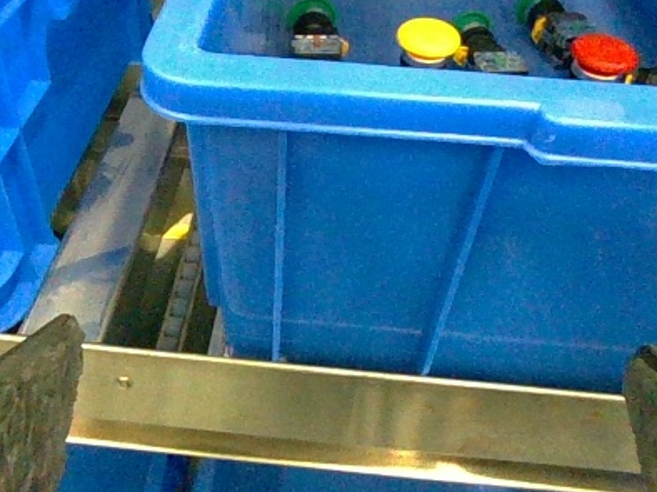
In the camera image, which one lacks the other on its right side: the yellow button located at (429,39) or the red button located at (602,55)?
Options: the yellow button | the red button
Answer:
the red button
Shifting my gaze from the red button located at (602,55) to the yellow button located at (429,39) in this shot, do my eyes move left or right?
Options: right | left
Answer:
left
